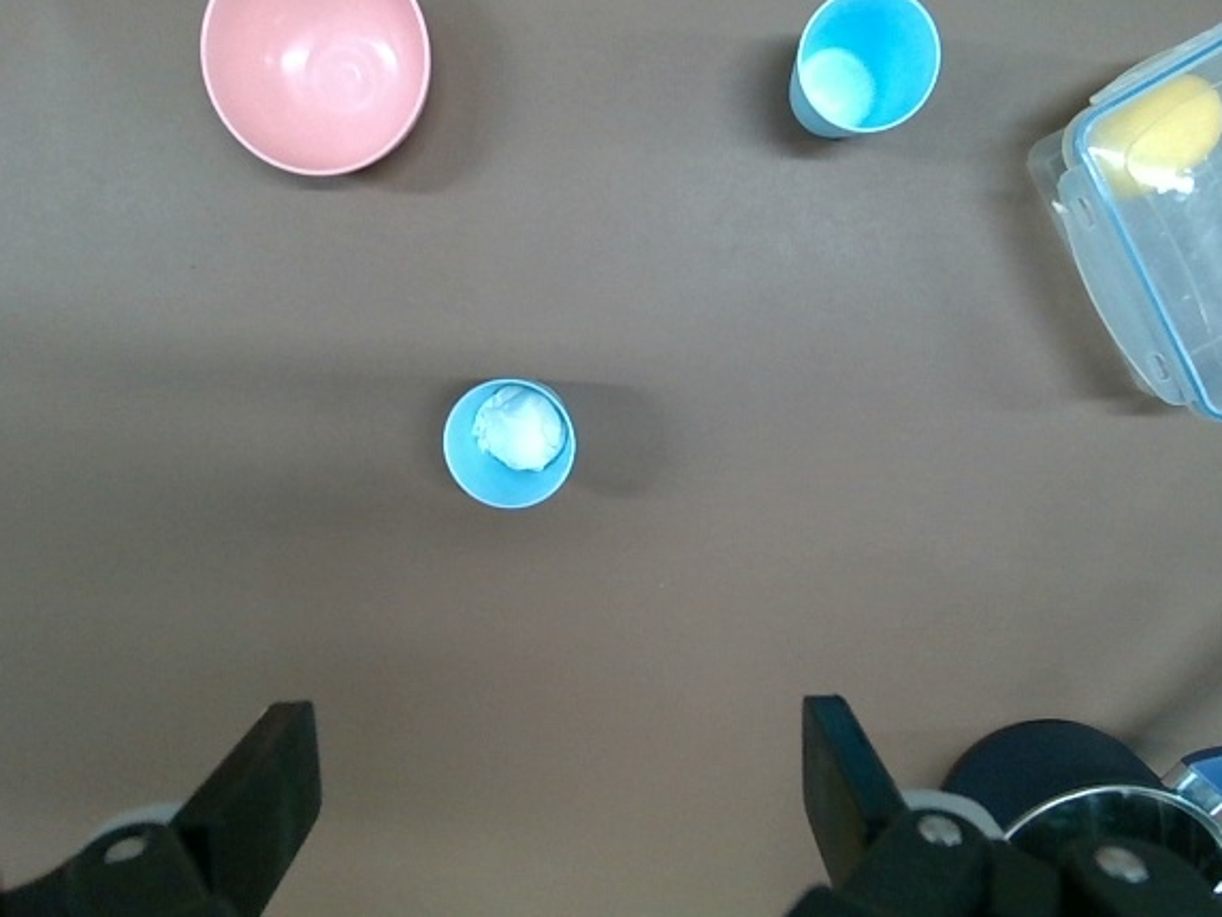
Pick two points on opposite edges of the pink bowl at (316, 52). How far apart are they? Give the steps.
Real size ≈ 13.2 cm
Edges: (201, 53), (429, 53)
Apparent size = 429 − 201 = 228 px
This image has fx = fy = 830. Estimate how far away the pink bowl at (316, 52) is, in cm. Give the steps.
Distance from the camera = focal length × real size / apparent size = 830 × 13.2 / 228 = 48.1 cm
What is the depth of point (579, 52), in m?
0.520
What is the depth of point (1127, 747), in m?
0.573
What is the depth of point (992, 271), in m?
0.535
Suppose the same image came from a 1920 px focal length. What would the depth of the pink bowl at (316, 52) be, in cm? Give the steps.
Distance from the camera = focal length × real size / apparent size = 1920 × 13.2 / 228 = 111.2 cm
